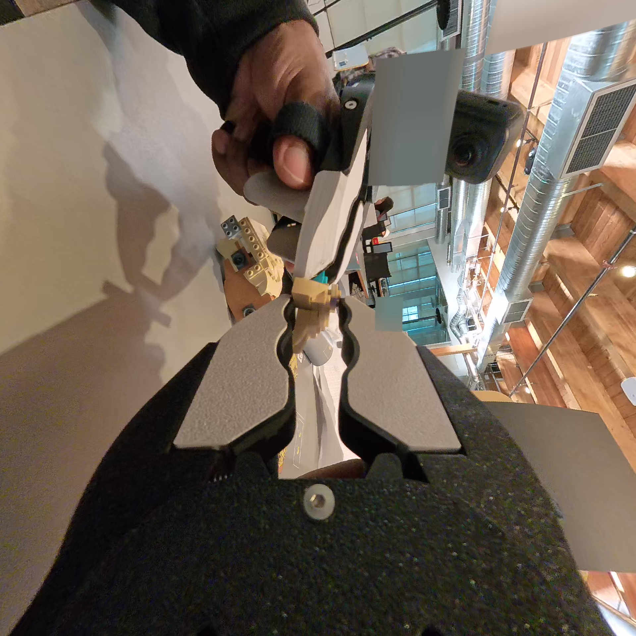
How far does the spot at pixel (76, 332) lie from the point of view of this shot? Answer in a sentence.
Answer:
The camera sees the spot at pixel (76, 332) at a depth of 5.2 inches.
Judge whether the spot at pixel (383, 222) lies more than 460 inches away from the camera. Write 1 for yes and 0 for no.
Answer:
0
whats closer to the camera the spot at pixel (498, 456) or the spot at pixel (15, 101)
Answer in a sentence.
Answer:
Comparing how far the spot at pixel (498, 456) and the spot at pixel (15, 101) are from the camera, the nearer is the spot at pixel (498, 456).
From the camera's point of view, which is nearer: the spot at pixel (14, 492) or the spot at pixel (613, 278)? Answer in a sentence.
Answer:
Of the spot at pixel (14, 492) and the spot at pixel (613, 278), the one in front from the camera's view is the spot at pixel (14, 492).
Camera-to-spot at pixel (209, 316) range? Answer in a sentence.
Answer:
The depth at the spot at pixel (209, 316) is 8.9 inches.
